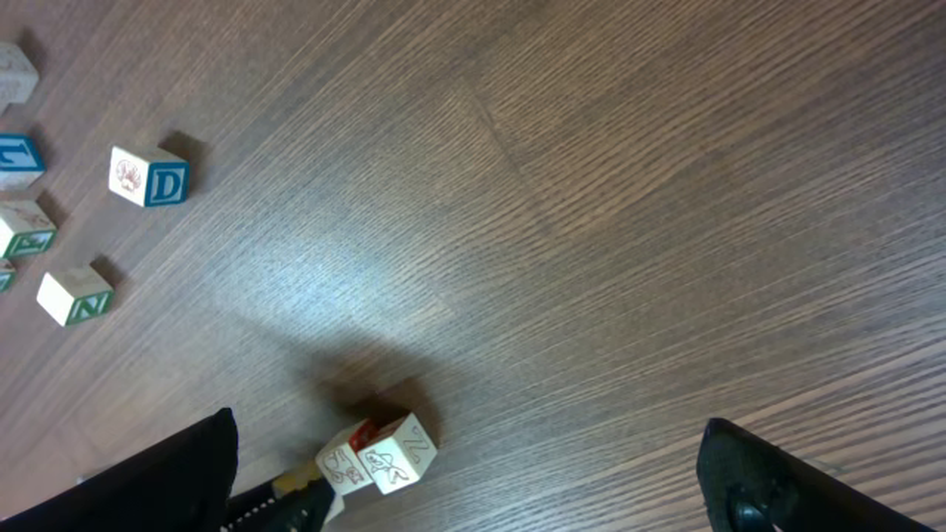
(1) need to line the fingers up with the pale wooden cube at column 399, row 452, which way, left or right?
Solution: left
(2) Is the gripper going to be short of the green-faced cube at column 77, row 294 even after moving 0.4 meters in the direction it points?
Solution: nope
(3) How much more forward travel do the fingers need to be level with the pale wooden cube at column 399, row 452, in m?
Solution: 0.132 meters
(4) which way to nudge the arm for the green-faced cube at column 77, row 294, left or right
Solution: left
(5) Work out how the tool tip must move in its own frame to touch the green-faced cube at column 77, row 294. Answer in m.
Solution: 0.284 meters to the left, then 0.091 meters down, then 0.229 meters forward
